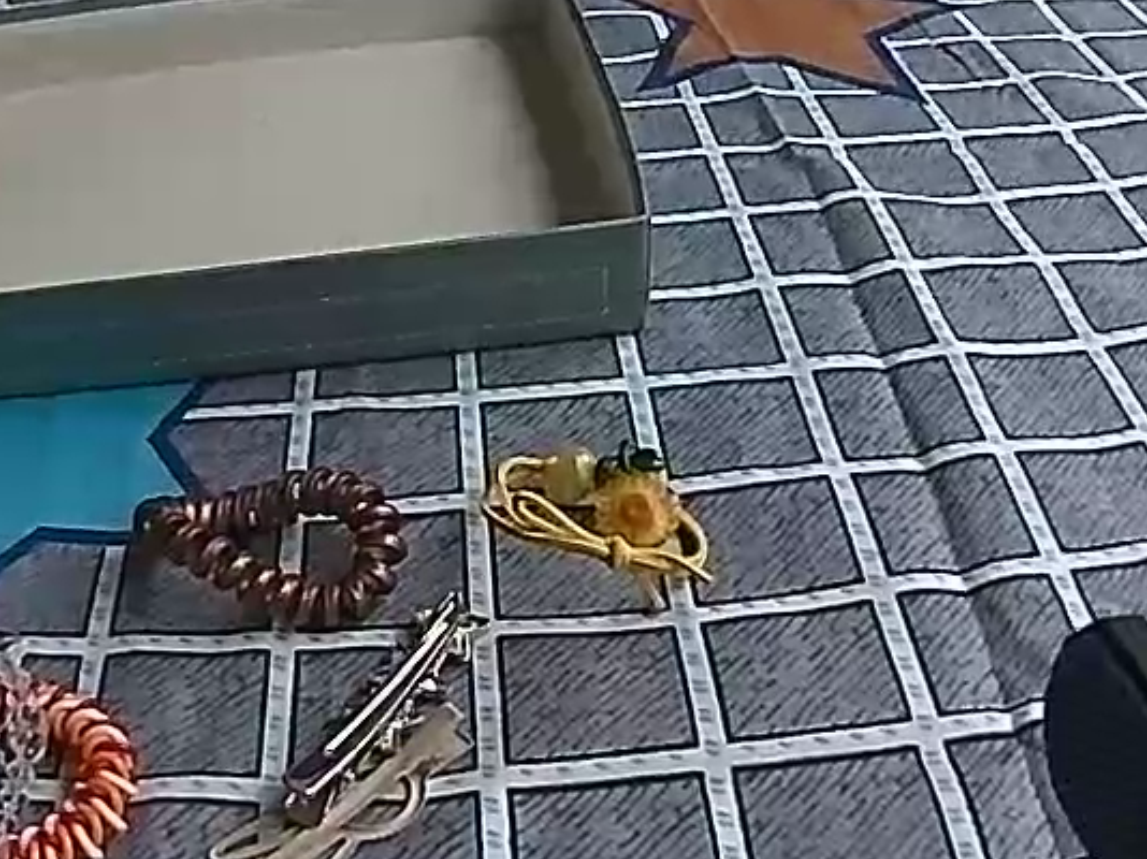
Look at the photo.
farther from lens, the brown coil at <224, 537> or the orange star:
the orange star
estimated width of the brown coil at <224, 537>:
0.048 metres
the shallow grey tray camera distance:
0.451 metres
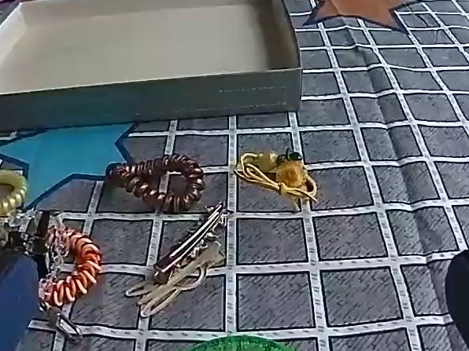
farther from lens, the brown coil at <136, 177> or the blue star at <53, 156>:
the blue star
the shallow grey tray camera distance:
0.445 metres
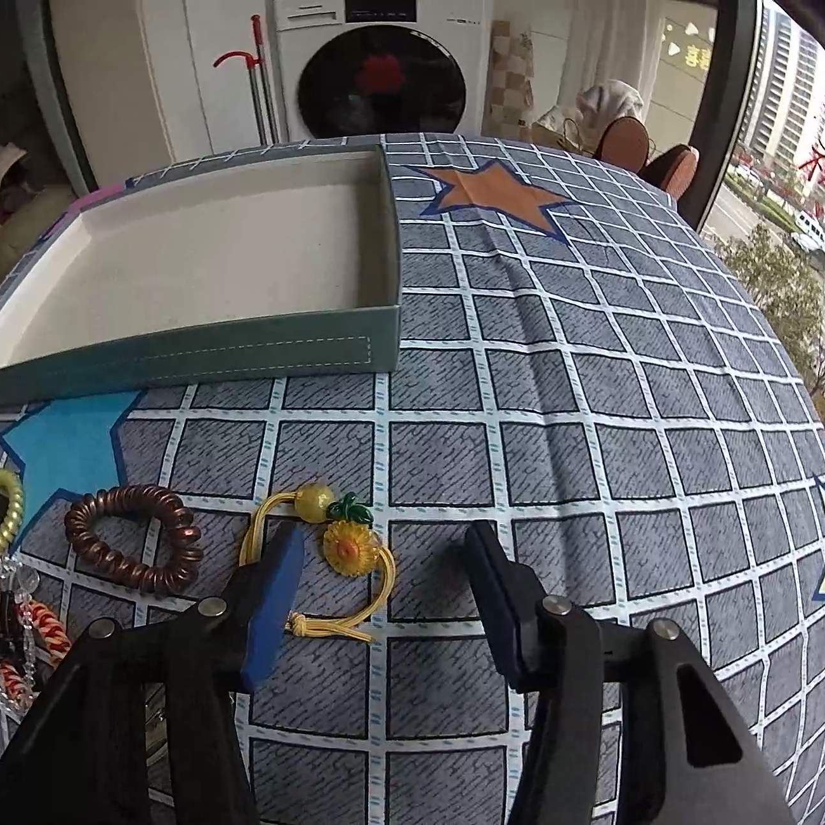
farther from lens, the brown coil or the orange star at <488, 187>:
the orange star
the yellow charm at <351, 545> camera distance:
0.120 metres
